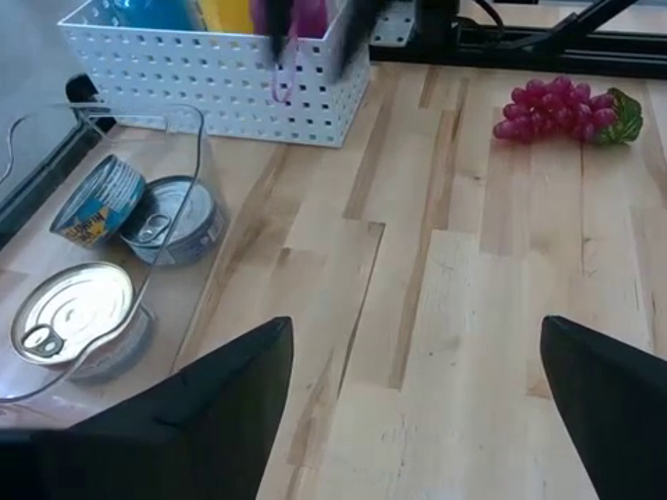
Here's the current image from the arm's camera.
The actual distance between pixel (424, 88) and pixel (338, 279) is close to 29.4 cm.
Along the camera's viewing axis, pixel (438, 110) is 51.8 cm out.
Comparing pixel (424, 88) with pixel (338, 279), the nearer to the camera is pixel (338, 279).
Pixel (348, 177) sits 46.6 cm from the camera.
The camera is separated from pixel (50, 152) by 52.7 cm.
